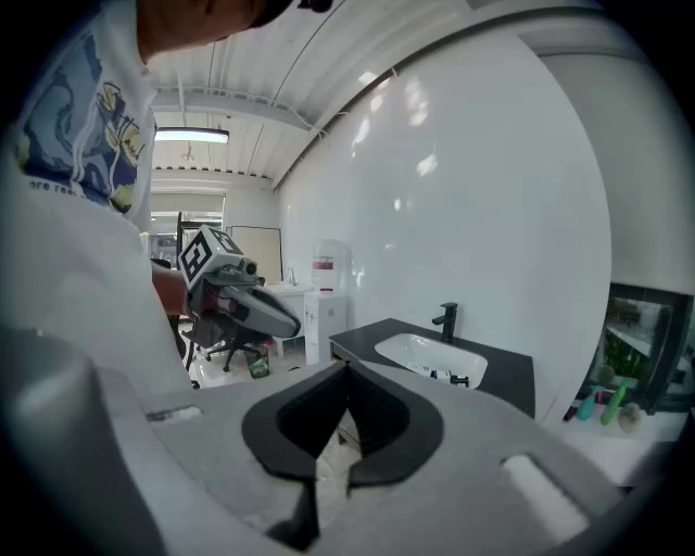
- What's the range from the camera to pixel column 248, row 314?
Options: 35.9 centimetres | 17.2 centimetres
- 17.2 centimetres
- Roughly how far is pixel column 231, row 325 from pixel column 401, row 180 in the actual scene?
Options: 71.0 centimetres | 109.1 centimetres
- 109.1 centimetres
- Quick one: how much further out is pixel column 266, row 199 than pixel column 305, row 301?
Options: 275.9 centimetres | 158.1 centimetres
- 158.1 centimetres
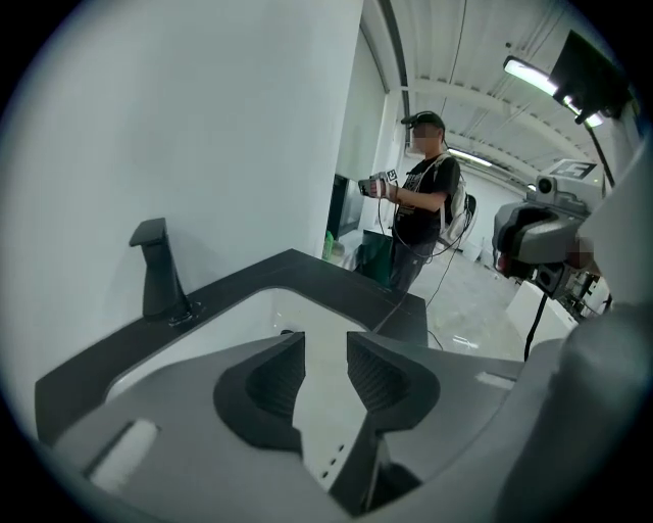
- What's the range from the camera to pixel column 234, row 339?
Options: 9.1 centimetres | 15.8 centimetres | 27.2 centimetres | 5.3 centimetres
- 27.2 centimetres
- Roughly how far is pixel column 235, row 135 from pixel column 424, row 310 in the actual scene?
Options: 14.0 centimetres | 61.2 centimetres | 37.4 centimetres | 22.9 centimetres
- 61.2 centimetres
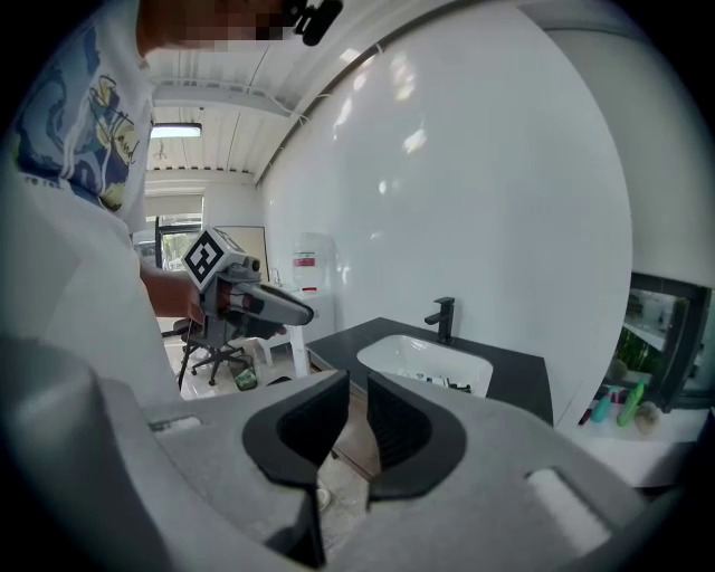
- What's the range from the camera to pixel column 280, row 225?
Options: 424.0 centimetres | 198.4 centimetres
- 198.4 centimetres
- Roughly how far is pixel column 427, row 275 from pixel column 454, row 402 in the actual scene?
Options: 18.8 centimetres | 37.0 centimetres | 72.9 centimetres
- 72.9 centimetres
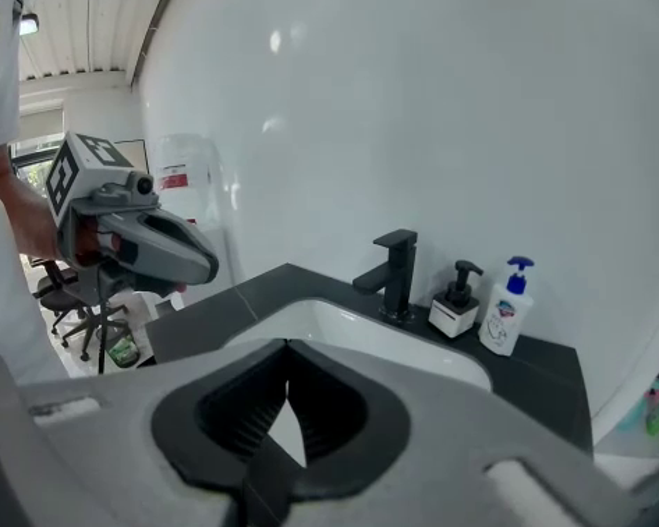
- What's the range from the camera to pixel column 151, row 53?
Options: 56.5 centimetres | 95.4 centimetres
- 95.4 centimetres
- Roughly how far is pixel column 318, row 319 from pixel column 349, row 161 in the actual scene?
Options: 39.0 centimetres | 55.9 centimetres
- 39.0 centimetres
